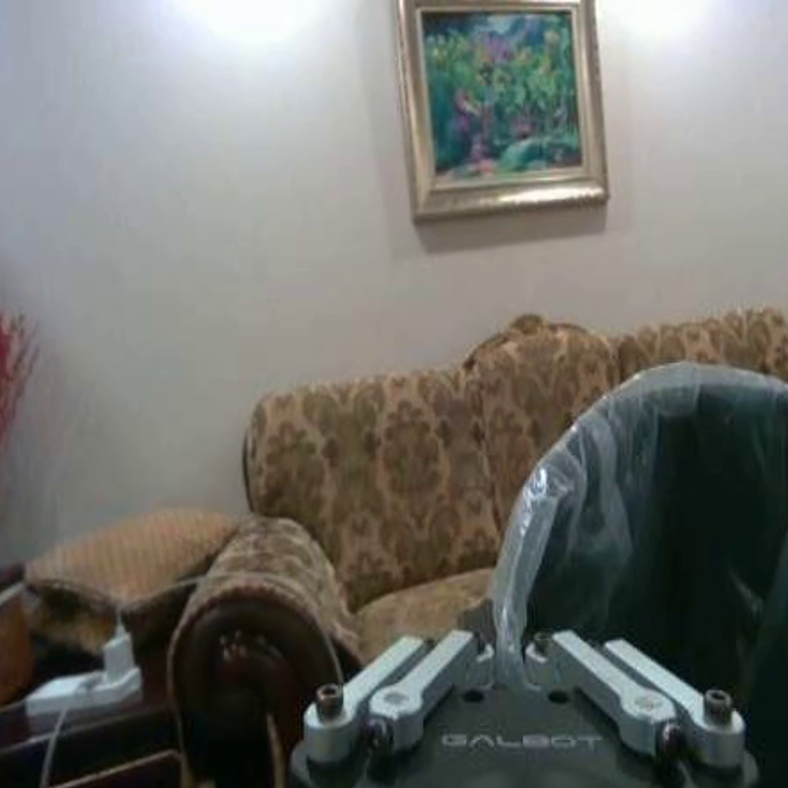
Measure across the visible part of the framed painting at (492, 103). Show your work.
Actual size ~ 78.8 cm
Edges: (404, 111), (600, 95)
Size in the image = sqrt((600 - 404)**2 + (111 - 95)**2) = 197 px
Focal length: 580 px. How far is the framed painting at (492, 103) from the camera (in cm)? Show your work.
Distance = focal length * actual size / size in the image = 580 * 78.8 / 197 = 232.0 cm
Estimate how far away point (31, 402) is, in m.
1.84
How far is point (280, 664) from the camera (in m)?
1.18
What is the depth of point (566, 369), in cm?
200.8
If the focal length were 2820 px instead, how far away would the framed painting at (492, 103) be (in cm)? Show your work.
Distance = focal length * actual size / size in the image = 2820 * 78.8 / 197 = 1128.0 cm
